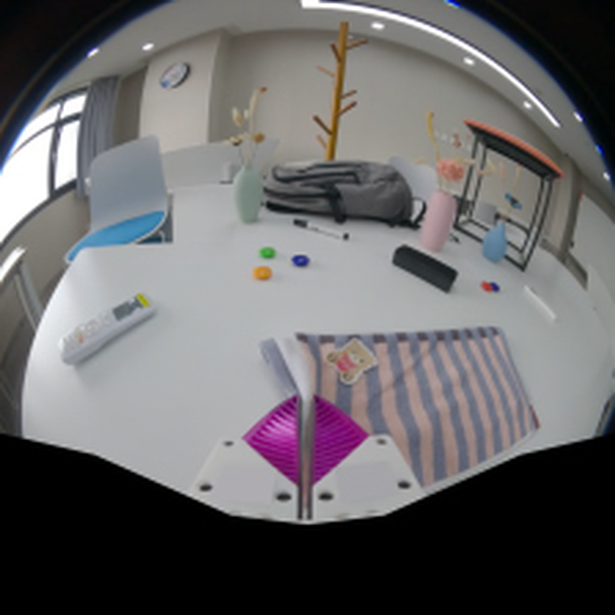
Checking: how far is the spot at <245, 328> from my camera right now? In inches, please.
Its depth is about 11.0 inches.

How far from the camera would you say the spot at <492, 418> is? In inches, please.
Roughly 7.0 inches.

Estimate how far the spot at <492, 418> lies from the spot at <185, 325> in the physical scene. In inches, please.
14.9 inches

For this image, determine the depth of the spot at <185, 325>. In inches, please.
Approximately 10.7 inches.

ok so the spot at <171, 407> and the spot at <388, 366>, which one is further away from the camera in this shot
The spot at <388, 366> is deeper.

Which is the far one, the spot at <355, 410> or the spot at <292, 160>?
The spot at <292, 160> sits farther back.

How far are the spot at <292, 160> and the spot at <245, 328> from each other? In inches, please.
Somewhere around 99.0 inches.

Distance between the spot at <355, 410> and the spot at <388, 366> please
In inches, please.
Just about 2.5 inches.

